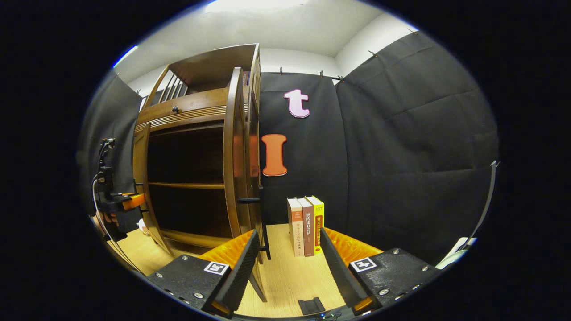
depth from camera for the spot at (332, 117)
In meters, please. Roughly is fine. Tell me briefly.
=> Close to 1.03 meters.
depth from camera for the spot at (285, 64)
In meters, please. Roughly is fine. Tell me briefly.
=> Close to 1.66 meters.
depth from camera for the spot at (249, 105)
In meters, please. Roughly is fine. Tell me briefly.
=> Close to 0.43 meters.
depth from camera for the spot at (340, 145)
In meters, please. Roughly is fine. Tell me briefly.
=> Close to 1.01 meters.
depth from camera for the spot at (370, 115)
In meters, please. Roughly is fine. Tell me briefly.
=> Close to 0.80 meters.
